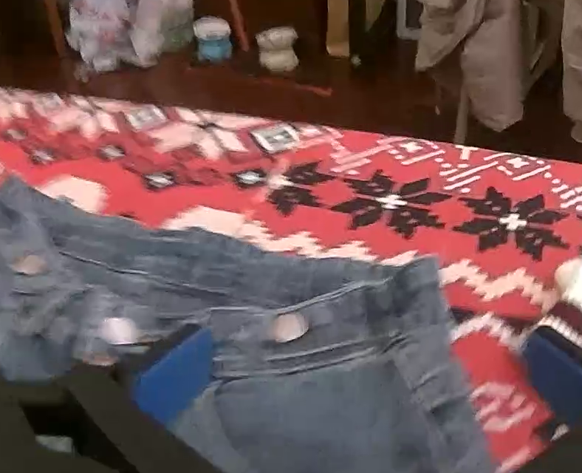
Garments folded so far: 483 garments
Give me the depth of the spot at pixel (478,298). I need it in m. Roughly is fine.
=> 0.29m
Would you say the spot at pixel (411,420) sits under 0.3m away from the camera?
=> yes
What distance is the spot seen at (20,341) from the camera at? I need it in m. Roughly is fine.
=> 0.28m
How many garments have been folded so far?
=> So far, 483 garments have been folded.
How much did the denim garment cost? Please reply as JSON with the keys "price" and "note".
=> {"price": null, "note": "The photo doesn't show what the garment cost, so I can't tell."}
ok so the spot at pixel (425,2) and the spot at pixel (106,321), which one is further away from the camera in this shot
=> the spot at pixel (425,2)
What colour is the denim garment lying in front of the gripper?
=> The denim garment is blue.
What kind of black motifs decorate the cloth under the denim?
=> Snowflake-like or flower-like shapes
